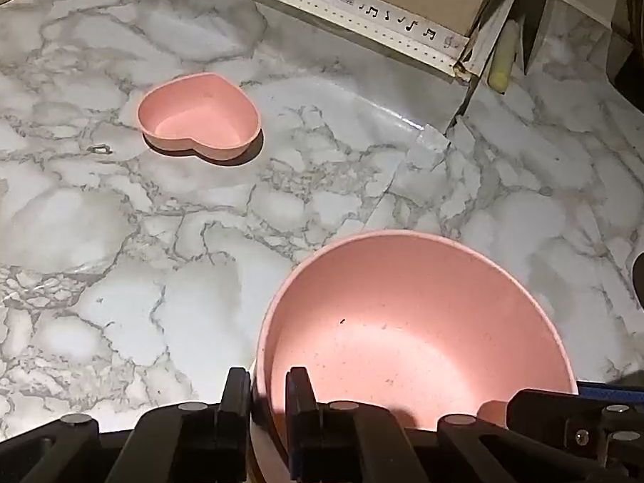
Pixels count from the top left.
Relative to the pink heart-shaped dish at 200,113, is the camera's pointing error a rightward one?
yes
Is the pink heart-shaped dish at 200,113 closer to the image's left edge than to its right edge?
yes
